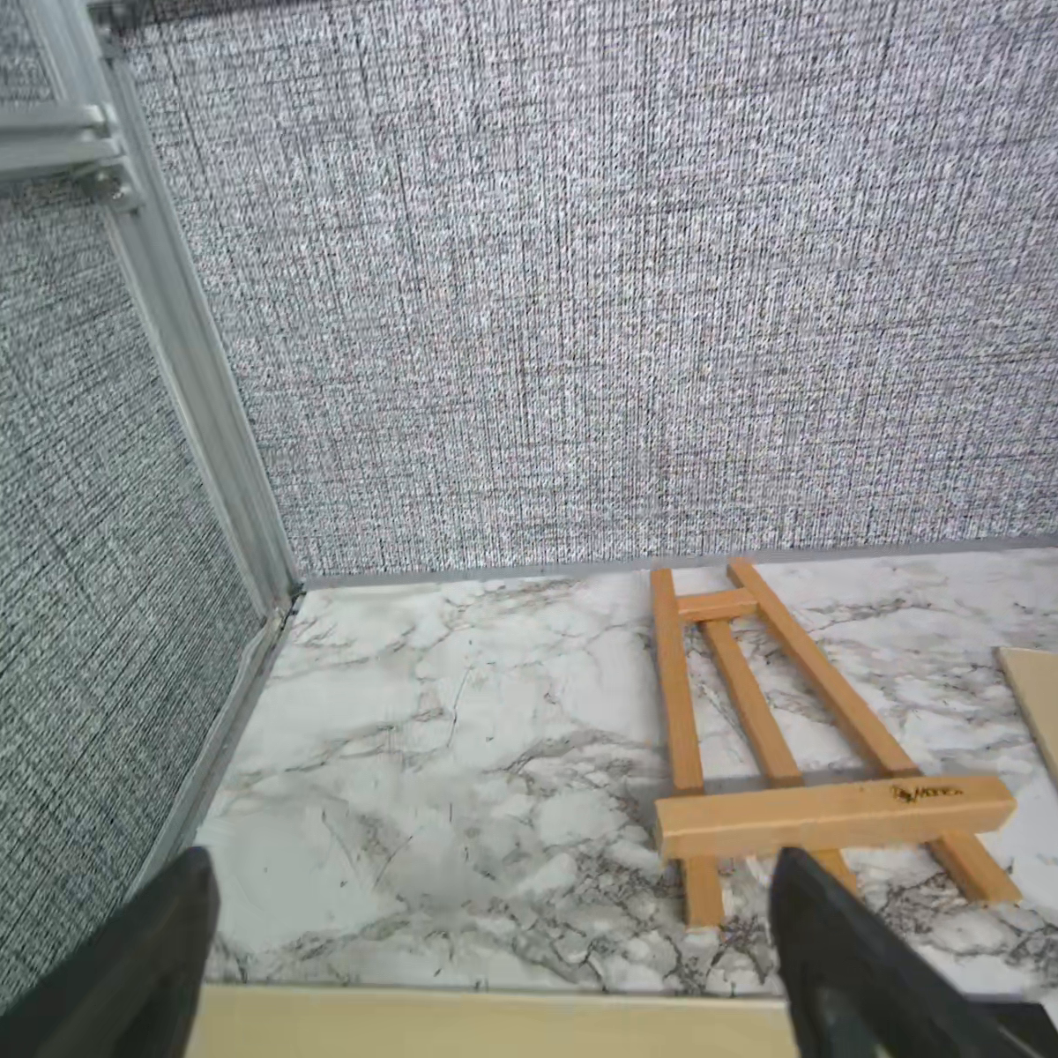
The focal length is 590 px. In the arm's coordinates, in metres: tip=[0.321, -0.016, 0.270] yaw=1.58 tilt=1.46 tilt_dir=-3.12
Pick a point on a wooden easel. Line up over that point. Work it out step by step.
Wooden easel: at (898, 809)
Where the gripper would land: below the image
Gap right in the image ≈ 0.206 m
Gap up in the image ≈ 0.137 m
Image right, in the arm's axes = (cos(yaw), sin(yaw)) = (cos(1.58), sin(1.58)) = (-0.009, 1.000)
Image up, in the arm's axes = (-sin(yaw), cos(yaw)) = (-1.000, -0.009)
Move = gap right × image right + gap up × image up = 0.206 × (-0.009, 1.000) + 0.137 × (-1.000, -0.009) = (-0.139, 0.205) m
Goal = tip + move = (0.321, -0.016) + (-0.139, 0.205) = (0.182, 0.189) m
Distance to move = √((-0.139)² + 0.205²) = 0.248 m
Already lined up (within 0.02 m)? 0.248 ≥ 0.02, so no
